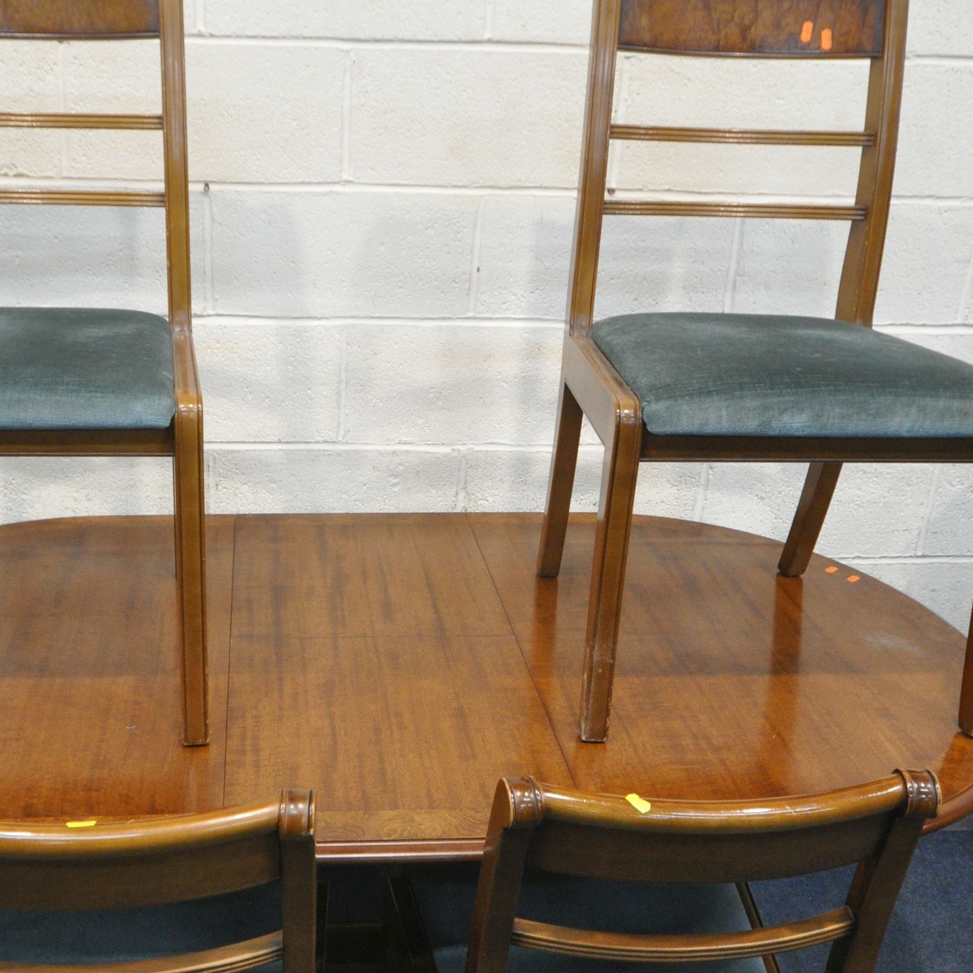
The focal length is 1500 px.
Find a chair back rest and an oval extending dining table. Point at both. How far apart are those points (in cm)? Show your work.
Chair back rest: pixel (695, 860), depth ≈ 137.1 cm
Oval extending dining table: pixel (344, 686), depth ≈ 194.7 cm
Difference across the image ≈ 33.8 cm
Depth difference = 194.7 - 137.1 = 57.6 cm
Distance = sqrt(difference across the image^2 + depth difference^2) = sqrt(33.8^2 + 57.6^2) = 66.8 cm
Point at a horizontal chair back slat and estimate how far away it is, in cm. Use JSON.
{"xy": [77, 860], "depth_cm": 130.7}
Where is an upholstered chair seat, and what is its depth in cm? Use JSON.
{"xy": [802, 380], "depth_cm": 176.9}
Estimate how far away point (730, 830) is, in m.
1.345
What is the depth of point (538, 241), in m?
2.443
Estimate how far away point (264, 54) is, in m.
2.317
